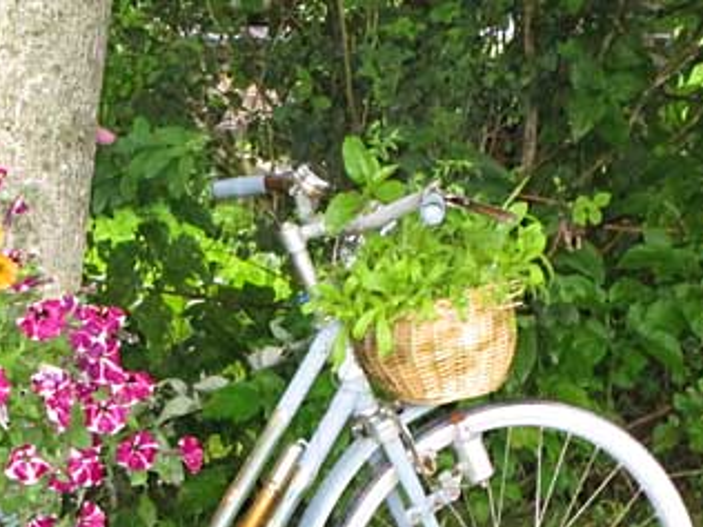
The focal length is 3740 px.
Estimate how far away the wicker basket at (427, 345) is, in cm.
634.3
